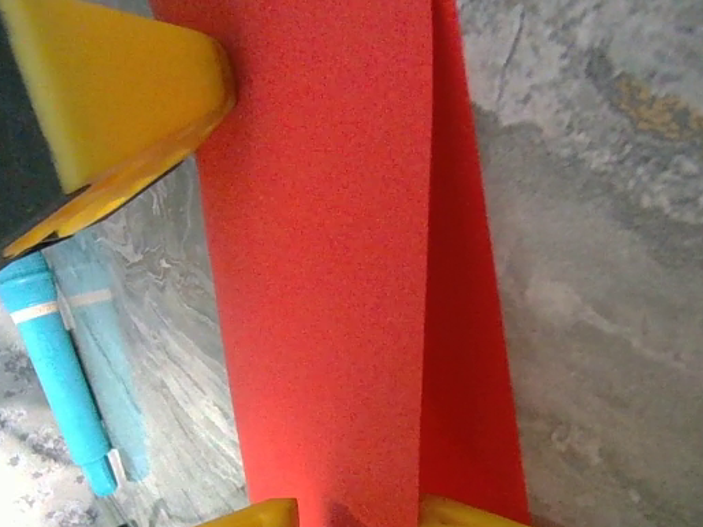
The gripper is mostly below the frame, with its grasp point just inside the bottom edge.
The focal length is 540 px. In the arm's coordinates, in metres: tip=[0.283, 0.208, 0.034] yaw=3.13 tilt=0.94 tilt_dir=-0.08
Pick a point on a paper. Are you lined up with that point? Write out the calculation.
Paper: at (330, 263)
Going straight down, the gripper lands at: (397, 495)
Offset right in the picture ≈ -0.023 m
Offset up in the picture ≈ 0.038 m
Picture right, in the arm's axes = (cos(yaw), sin(yaw)) = (cos(3.13), sin(3.13)) = (-1.000, 0.012)
Picture up, in the arm's axes = (-sin(yaw), cos(yaw)) = (-0.012, -1.000)
Move = offset right × picture right + offset up × picture up = -0.023 × (-1.000, 0.012) + 0.038 × (-0.012, -1.000) = (0.023, -0.038) m
Goal = tip + move = (0.283, 0.208) + (0.023, -0.038) = (0.306, 0.170) m
Length of the move = √(0.023² + (-0.038)²) = 0.044 m
Lined up (within 0.02 m)? 0.044 ≥ 0.02, so no
